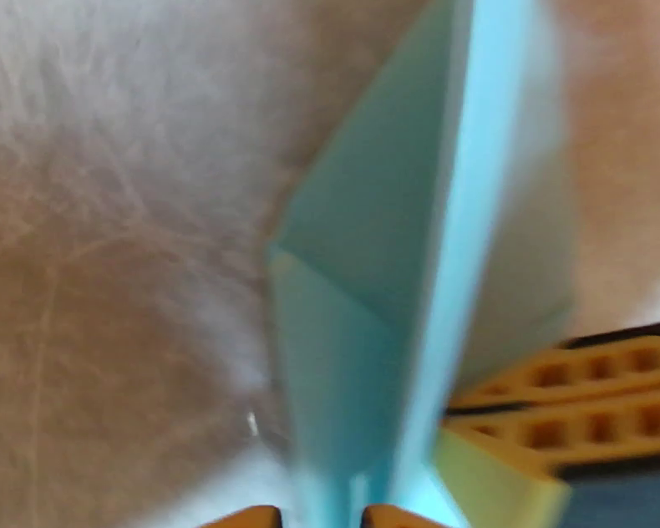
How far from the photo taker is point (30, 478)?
0.085 m

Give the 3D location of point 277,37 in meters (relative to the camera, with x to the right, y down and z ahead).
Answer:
(-0.009, -0.041, 0.096)

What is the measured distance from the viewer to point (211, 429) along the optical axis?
102mm

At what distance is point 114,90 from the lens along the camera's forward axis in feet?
0.274

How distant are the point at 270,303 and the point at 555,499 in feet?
0.216

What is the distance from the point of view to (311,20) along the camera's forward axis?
9.9 cm

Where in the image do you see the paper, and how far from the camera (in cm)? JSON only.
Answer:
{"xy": [437, 167], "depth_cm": 11.9}

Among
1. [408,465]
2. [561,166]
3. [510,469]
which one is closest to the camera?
[510,469]

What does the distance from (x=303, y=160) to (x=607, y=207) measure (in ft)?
0.351

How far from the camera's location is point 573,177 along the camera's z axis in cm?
14.6

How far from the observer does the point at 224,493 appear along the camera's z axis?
10.6cm

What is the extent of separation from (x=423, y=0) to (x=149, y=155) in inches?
2.68

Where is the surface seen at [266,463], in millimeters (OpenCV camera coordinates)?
(-13, 41, 110)

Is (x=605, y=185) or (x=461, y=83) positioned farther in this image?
(x=605, y=185)

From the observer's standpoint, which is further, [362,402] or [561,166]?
[561,166]

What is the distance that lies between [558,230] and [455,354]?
4.7cm

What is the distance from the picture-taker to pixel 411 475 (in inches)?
4.85

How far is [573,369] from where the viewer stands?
0.406 feet
